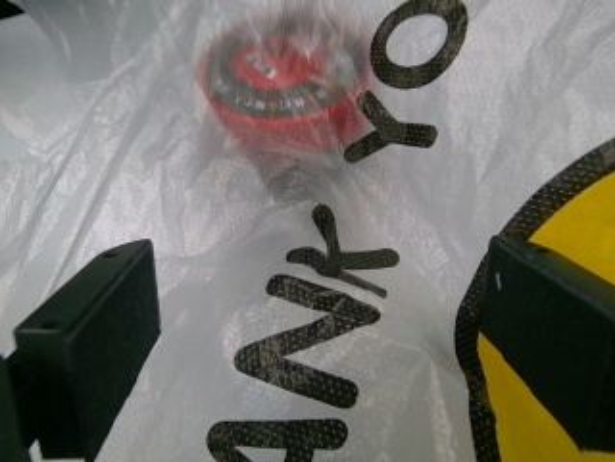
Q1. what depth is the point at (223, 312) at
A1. 18.0 centimetres

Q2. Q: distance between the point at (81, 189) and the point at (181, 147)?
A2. 6.0 centimetres

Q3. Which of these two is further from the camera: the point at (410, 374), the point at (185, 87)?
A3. the point at (185, 87)

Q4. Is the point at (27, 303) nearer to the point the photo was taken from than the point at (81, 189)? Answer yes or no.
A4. yes

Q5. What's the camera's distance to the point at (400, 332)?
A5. 17.2 centimetres

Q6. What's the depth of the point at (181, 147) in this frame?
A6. 23.6 centimetres

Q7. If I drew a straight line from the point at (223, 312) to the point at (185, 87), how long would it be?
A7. 15.9 centimetres

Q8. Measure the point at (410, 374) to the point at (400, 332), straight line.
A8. 1.7 centimetres

